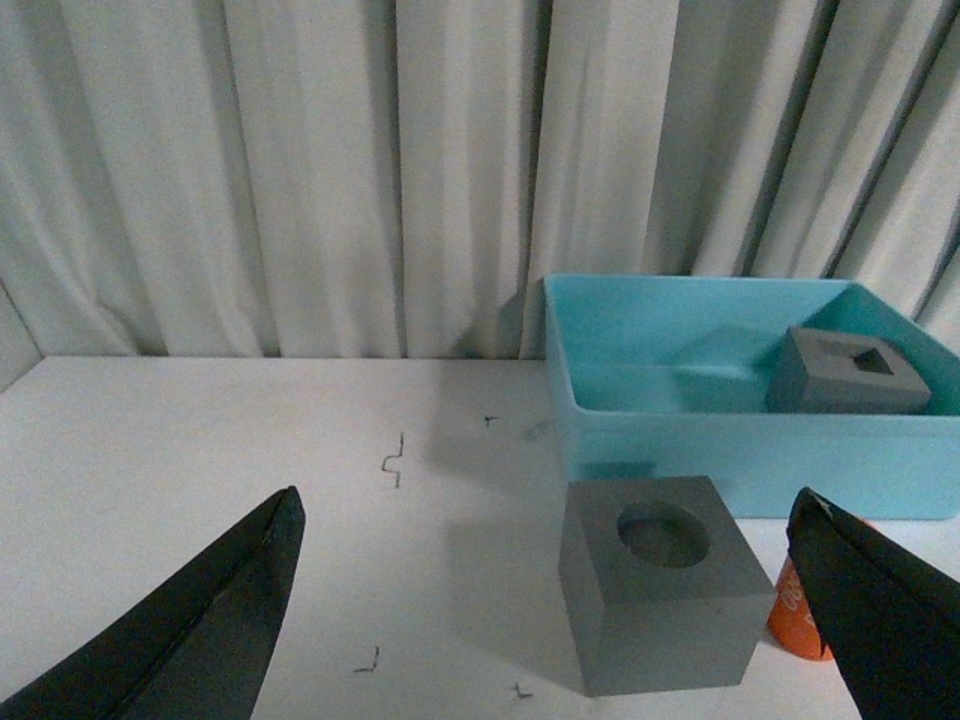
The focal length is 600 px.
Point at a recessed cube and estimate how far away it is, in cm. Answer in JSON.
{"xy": [660, 602], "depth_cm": 28.9}
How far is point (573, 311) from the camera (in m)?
0.599
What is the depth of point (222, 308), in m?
0.602
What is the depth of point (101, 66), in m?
0.477
